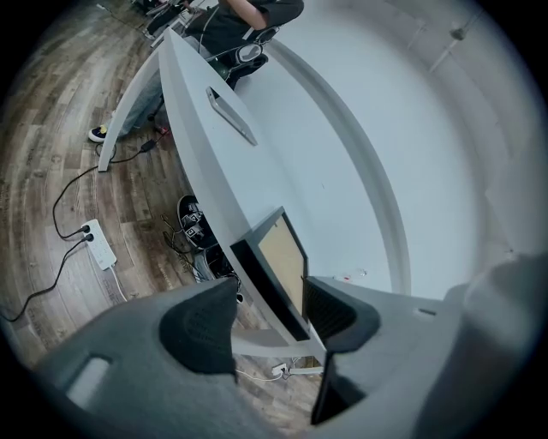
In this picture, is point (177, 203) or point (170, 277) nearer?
point (170, 277)

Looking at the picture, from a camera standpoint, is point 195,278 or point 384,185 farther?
point 384,185

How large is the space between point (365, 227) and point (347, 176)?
488mm

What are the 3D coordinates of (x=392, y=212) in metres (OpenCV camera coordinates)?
(1.044, -0.049, 0.896)

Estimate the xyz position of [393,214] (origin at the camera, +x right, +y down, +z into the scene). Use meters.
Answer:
(1.057, -0.026, 0.897)

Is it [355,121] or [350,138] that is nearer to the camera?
[355,121]

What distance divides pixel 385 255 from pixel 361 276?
0.32m

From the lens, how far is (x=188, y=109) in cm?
10.8

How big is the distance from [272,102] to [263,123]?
0.857 feet

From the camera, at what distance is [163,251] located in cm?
60.5

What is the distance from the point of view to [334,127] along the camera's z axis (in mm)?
948

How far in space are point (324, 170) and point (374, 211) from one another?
23.13 inches

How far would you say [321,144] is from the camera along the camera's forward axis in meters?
1.01

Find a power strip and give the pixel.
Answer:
[101, 243]

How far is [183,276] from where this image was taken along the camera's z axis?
654 mm

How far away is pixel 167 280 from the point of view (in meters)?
0.56

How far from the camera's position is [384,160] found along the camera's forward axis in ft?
2.52

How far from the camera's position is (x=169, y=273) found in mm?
589
